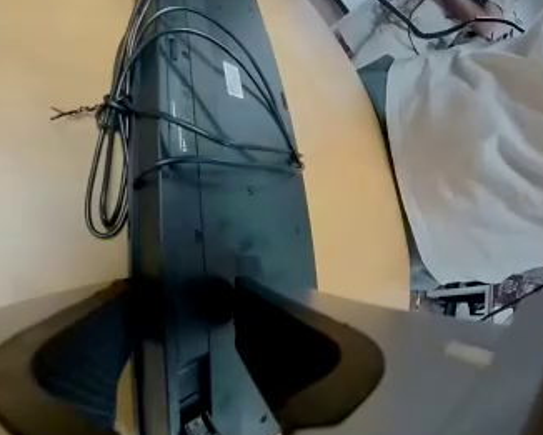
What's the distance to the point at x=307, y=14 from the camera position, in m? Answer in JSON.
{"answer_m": 0.317}
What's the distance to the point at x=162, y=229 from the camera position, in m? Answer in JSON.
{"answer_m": 0.096}
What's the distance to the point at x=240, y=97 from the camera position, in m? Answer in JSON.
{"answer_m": 0.131}
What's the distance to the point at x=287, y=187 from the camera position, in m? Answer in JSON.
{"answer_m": 0.149}
